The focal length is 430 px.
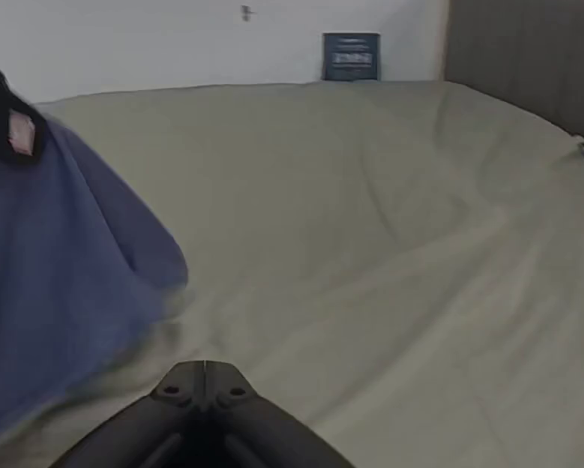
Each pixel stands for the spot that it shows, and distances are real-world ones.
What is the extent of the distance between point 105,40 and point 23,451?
3.349ft

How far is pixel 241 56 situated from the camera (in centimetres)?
108.1

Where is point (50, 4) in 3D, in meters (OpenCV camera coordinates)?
(-0.604, -0.586, 0.855)

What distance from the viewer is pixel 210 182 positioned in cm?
58.2

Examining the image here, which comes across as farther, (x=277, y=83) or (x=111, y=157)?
(x=277, y=83)

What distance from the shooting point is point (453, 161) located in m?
0.65

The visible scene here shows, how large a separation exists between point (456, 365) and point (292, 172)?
0.36m

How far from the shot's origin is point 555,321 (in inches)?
15.36

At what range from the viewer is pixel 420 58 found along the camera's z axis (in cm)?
121.8

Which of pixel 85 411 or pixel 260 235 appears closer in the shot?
pixel 85 411

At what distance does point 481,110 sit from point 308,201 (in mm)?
539

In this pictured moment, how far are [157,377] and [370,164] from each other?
451mm

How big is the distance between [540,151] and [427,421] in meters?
0.56

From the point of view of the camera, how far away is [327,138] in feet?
2.38

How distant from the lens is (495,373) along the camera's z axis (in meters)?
0.34

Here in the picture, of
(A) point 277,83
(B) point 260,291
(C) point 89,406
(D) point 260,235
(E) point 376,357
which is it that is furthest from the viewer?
(A) point 277,83

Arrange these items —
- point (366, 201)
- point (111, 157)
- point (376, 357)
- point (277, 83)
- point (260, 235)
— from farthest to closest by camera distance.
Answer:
1. point (277, 83)
2. point (111, 157)
3. point (366, 201)
4. point (260, 235)
5. point (376, 357)

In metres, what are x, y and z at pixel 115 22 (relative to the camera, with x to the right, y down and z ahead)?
(-0.444, -0.544, 0.936)

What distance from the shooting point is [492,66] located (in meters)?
0.93

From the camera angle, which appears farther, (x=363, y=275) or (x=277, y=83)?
(x=277, y=83)

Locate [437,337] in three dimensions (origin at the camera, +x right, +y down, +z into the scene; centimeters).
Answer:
(13.5, 9.5, 37.6)

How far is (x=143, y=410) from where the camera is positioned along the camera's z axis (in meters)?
0.08

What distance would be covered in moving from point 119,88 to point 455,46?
93.7cm
